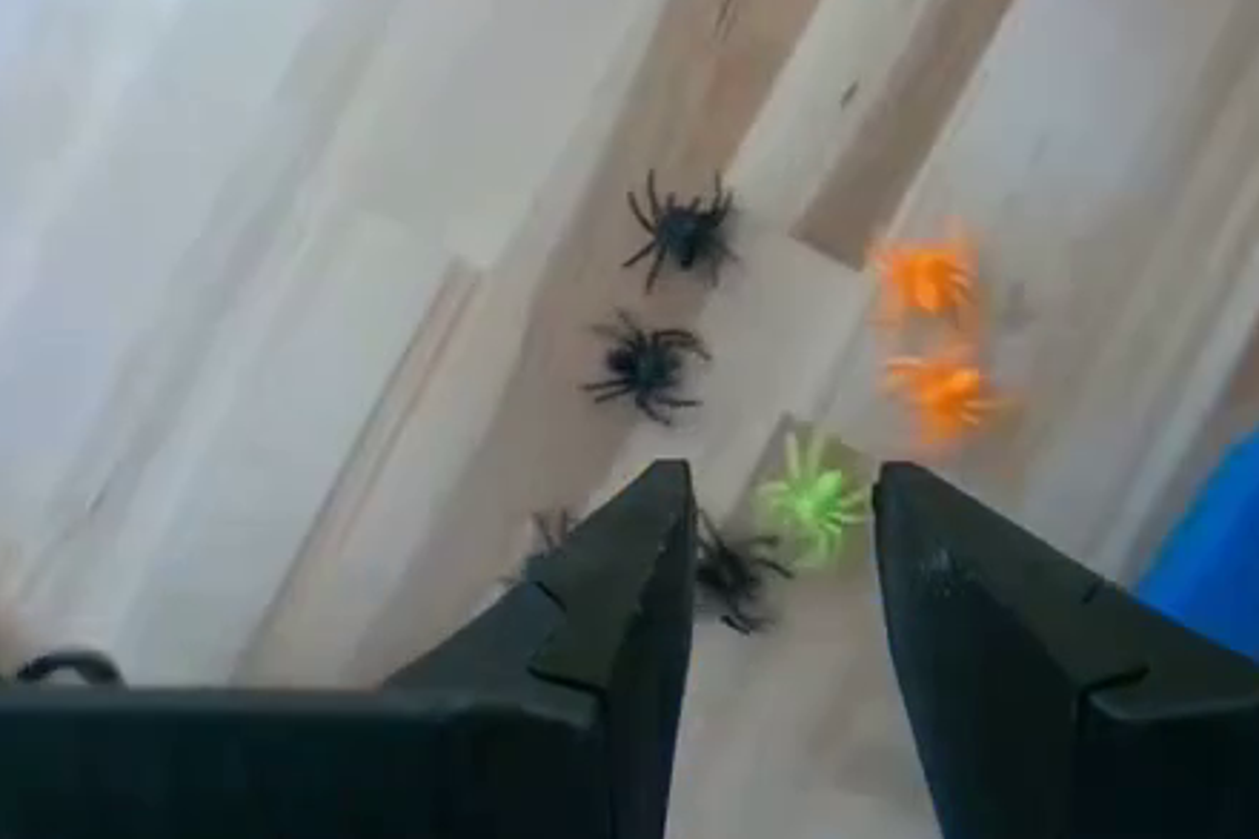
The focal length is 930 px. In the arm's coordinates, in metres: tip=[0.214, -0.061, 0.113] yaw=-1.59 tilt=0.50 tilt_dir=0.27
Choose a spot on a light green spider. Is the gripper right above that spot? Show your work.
Light green spider: at (808, 502)
Where the gripper would land: (831, 489)
Error right in the picture ≈ -0.006 m
Error up in the picture ≈ -0.003 m
Picture right, in the arm's axes = (cos(yaw), sin(yaw)) = (cos(-1.59), sin(-1.59)) = (-0.019, -1.000)
Picture up, in the arm's axes = (-sin(yaw), cos(yaw)) = (1.000, -0.019)
Move = error right × picture right + error up × picture up = -0.006 × (-0.019, -1.000) + (-0.003) × (1.000, -0.019) = (-0.003, 0.006) m
New position = tip + move = (0.214, -0.061) + (-0.003, 0.006) = (0.211, -0.055) m
Length of the move = √((-0.003)² + 0.006²) = 0.007 m
Lined up (within 0.02 m)? 0.007 < 0.02, so yes
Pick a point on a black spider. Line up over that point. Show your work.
Black spider: at (642, 359)
Where the gripper would land: (831, 489)
Error right in the picture ≈ -0.049 m
Error up in the picture ≈ 0.034 m
Picture right, in the arm's axes = (cos(yaw), sin(yaw)) = (cos(-1.59), sin(-1.59)) = (-0.019, -1.000)
Picture up, in the arm's axes = (-sin(yaw), cos(yaw)) = (1.000, -0.019)
Move = error right × picture right + error up × picture up = -0.049 × (-0.019, -1.000) + 0.034 × (1.000, -0.019) = (0.035, 0.048) m
New position = tip + move = (0.214, -0.061) + (0.035, 0.048) = (0.249, -0.013) m
Length of the move = √(0.035² + 0.048²) = 0.059 m
Lined up to begin with (within 0.02 m)? 0.059 ≥ 0.02, so no
